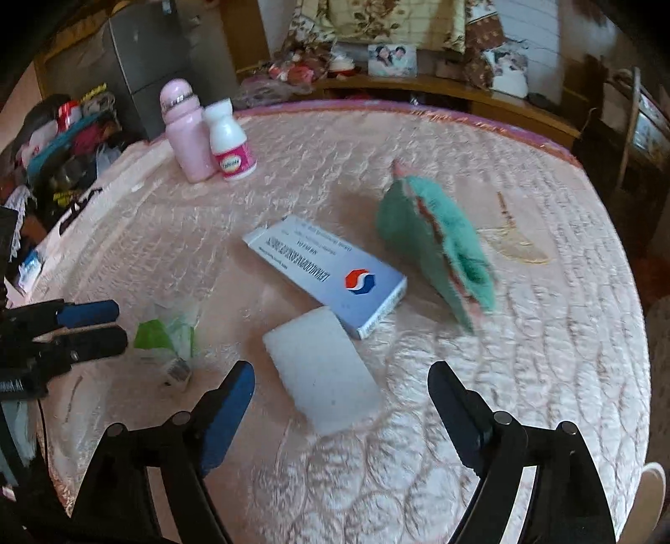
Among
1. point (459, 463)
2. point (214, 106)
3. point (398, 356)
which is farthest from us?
point (214, 106)

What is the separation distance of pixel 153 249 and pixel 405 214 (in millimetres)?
277

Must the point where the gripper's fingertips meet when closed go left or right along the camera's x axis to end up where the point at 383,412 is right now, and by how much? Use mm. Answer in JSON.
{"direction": "right", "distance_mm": 24}

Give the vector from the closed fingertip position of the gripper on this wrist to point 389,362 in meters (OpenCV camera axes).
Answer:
(0.029, 0.001, 0.014)

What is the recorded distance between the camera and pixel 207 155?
0.299 m

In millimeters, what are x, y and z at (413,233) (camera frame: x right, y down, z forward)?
(45, -38, 147)

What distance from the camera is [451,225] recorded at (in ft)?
0.485

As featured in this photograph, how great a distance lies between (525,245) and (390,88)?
4.150ft

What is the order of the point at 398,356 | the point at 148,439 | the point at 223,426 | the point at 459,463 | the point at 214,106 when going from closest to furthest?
the point at 148,439
the point at 223,426
the point at 459,463
the point at 398,356
the point at 214,106

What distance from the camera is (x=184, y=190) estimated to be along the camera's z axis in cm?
31.6

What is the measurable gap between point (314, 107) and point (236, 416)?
0.615 metres

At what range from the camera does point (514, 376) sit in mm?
125

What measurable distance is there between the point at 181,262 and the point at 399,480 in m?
0.253

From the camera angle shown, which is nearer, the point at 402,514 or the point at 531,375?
the point at 402,514

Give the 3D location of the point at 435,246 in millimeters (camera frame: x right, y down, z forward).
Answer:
(54, -28, 133)

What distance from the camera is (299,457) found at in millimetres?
118

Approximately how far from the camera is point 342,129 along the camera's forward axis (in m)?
0.355

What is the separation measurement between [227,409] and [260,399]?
0.204 feet

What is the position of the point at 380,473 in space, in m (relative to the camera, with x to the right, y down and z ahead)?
(0.022, 0.091, 0.109)

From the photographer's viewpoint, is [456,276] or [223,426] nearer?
[223,426]

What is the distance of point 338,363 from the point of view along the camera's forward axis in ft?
0.373

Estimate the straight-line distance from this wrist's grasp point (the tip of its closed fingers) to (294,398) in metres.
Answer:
0.029

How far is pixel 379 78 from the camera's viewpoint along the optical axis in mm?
923

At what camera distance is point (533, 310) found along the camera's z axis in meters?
0.146

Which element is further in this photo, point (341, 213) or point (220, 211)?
point (220, 211)

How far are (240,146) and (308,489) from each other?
345mm

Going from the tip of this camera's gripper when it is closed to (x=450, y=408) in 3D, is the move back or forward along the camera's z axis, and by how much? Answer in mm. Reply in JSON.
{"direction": "back", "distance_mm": 47}
